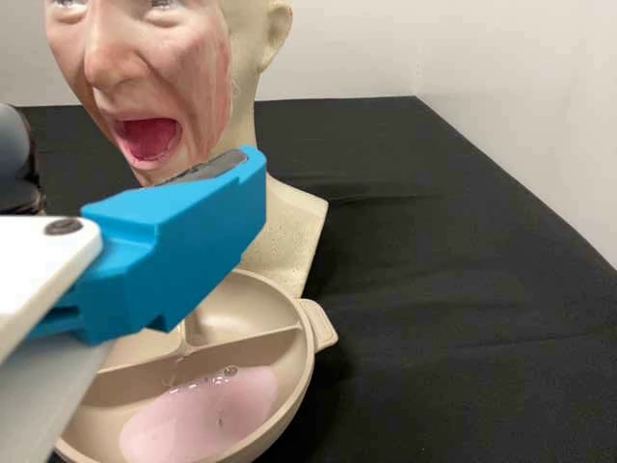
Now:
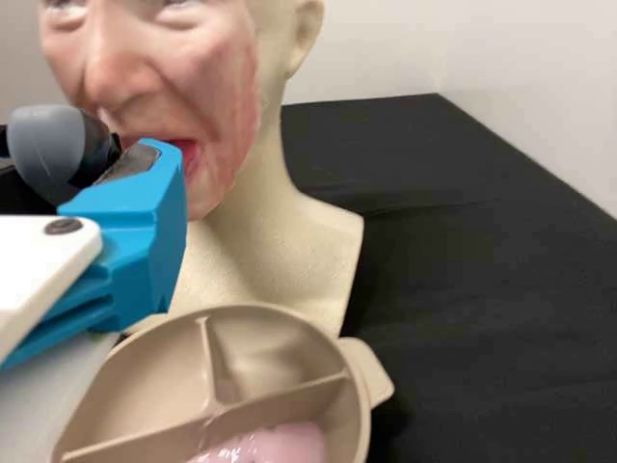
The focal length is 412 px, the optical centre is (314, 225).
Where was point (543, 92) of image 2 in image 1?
[501, 97]
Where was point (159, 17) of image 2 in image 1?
[147, 16]
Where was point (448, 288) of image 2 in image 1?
[400, 266]
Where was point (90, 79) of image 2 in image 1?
[87, 64]
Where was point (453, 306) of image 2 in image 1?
[402, 280]
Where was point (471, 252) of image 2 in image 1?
[425, 236]
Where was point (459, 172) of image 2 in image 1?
[424, 168]
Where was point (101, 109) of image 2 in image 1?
[96, 90]
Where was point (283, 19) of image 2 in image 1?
[256, 22]
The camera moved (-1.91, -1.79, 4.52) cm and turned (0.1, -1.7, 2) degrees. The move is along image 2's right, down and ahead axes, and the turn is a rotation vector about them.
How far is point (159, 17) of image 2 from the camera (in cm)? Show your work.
Match in image 1: (147, 16)
Lens distortion: small
Without the rotation = (147, 16) rotated by (-0.1, 1.7, -2) degrees = (154, 25)
Parallax in y = 25 − 17 = 8 px, too small to triangulate
Estimated depth ≈ 19.4 cm
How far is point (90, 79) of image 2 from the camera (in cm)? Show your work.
Match in image 1: (87, 64)
Lens distortion: small
Without the rotation = (87, 64) rotated by (-0.1, 1.7, -2) degrees = (97, 75)
Parallax in x = 97 − 90 = 7 px, too small to triangulate
Estimated depth ≈ 18.6 cm
